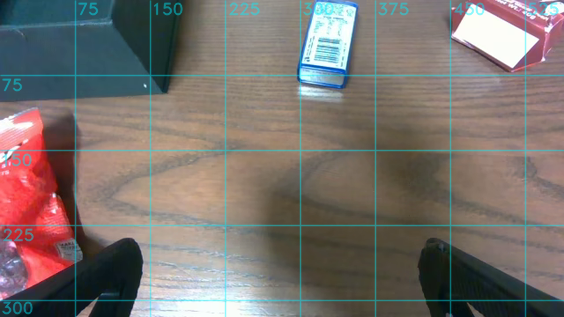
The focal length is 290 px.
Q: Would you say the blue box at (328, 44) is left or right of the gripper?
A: Right.
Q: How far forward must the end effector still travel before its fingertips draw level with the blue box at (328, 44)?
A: 6.8 inches.
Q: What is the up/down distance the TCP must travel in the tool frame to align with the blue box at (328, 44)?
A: 2.3 inches up.
